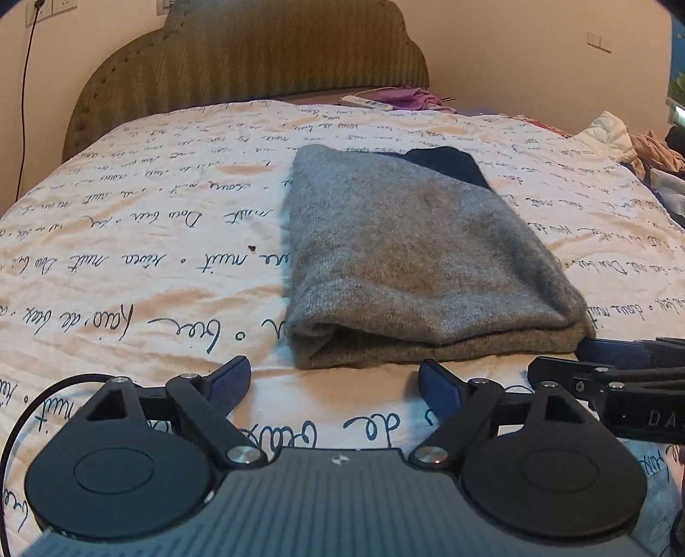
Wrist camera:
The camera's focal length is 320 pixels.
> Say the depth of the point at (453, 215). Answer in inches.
~9.4 inches
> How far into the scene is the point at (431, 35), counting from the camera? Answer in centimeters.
~165.1 centimeters
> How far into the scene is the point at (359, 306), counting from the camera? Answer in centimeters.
~14.6 centimeters
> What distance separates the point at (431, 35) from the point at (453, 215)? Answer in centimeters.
~229.3 centimeters
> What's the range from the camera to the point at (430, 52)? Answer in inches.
~69.0 inches
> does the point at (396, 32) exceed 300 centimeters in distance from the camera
no
